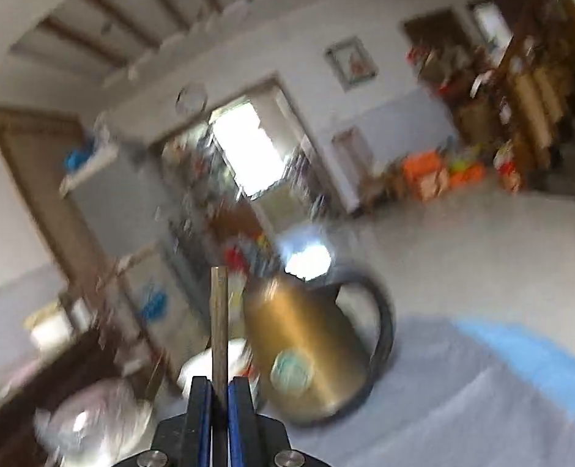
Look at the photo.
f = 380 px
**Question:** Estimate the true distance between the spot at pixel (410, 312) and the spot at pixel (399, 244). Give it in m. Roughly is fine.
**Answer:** 1.2 m

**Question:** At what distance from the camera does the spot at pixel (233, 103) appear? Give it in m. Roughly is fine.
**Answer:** 4.4 m

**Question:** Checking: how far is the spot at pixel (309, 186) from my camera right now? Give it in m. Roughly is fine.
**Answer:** 4.9 m

